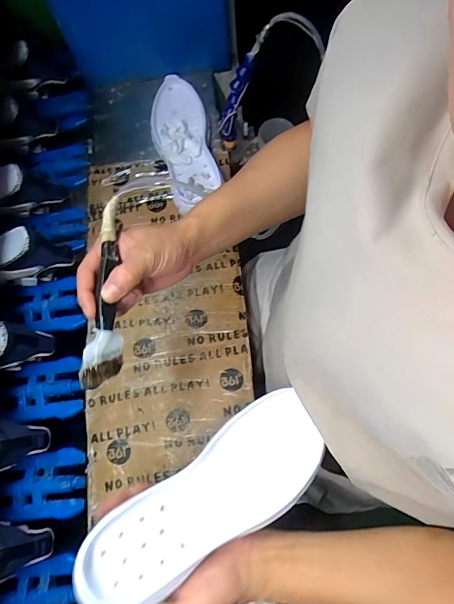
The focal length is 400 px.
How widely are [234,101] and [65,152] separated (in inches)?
14.26

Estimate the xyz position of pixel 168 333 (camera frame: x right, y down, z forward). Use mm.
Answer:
(-90, 48, 603)

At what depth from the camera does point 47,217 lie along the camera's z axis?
74.4cm

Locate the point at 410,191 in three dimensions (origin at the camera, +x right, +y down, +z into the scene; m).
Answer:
(0.100, -0.060, 0.216)

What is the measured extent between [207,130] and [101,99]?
0.248 meters

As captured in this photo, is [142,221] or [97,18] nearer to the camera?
[142,221]

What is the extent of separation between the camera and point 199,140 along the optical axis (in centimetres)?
68.2

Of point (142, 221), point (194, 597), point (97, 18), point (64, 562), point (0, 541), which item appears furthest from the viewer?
point (97, 18)

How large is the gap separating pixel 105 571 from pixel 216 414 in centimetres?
23.3

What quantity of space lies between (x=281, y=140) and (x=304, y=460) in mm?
357

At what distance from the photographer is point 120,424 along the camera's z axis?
0.563 metres

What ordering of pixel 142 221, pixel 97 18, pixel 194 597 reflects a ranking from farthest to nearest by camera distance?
pixel 97 18 → pixel 142 221 → pixel 194 597

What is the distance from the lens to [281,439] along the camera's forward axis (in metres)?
0.413

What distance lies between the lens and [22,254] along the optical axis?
601mm

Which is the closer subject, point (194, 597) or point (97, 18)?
point (194, 597)

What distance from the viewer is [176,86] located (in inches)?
28.53

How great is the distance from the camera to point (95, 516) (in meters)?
0.531

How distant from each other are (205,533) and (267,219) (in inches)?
13.21

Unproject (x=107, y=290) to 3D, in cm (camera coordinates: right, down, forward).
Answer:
(-10.8, -1.0, 35.8)

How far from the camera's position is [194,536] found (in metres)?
0.375

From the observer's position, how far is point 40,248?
61.6 centimetres

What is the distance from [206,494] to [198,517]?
0.071 ft

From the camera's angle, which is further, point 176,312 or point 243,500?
point 176,312
